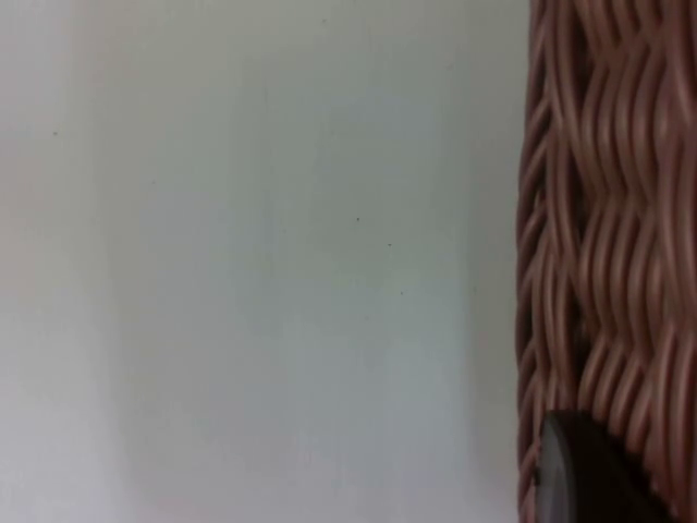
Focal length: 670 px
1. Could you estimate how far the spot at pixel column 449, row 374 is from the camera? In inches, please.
The depth is 10.1 in.
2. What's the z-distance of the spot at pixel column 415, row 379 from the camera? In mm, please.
Around 250 mm.
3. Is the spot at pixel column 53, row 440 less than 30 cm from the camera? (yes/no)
yes
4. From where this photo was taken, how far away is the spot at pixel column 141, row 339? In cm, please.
Its depth is about 20.4 cm.
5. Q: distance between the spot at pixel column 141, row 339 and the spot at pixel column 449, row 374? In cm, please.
Approximately 11.6 cm.
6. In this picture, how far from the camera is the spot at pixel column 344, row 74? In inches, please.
The camera is 8.7 in from the spot at pixel column 344, row 74.
